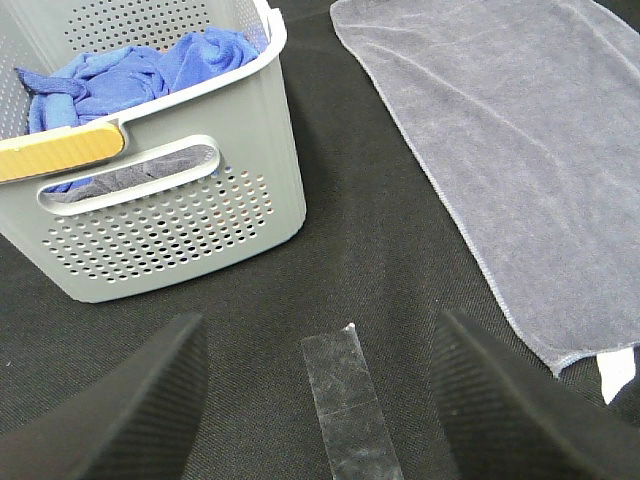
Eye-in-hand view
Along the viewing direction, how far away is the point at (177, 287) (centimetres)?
44.5
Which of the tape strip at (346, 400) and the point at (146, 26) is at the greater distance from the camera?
point at (146, 26)
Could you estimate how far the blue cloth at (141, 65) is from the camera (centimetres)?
55.1
